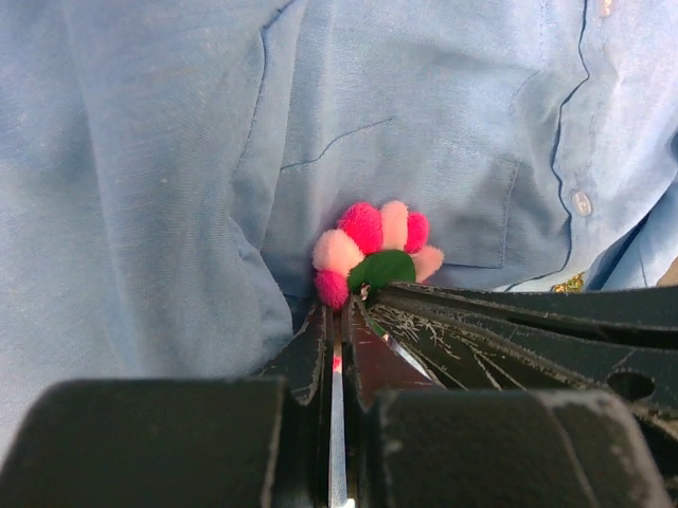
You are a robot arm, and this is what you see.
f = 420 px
The side-to-side move that centers the gripper on the white button @ (x=583, y=203) is 123 mm to the right.
The distance separating the garment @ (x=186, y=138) from the fingertips is 82 mm.
The forward distance from the fingertips along the tool axis to the white button @ (x=583, y=203) is 69 mm.
